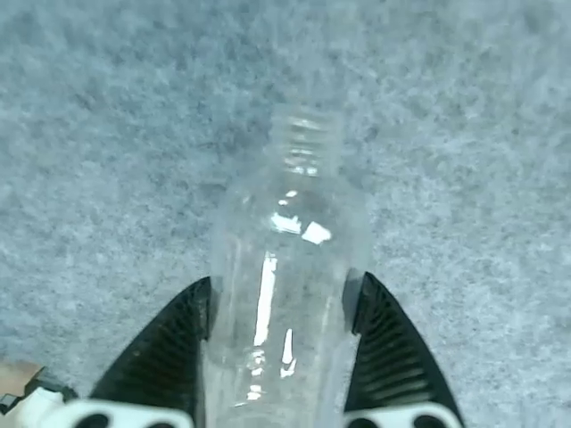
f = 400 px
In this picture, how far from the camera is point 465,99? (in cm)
10.7 cm.

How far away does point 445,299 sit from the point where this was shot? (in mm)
133 mm.

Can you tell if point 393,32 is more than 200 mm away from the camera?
No.

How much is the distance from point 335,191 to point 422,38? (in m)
0.044 m.

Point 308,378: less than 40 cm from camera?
Yes.

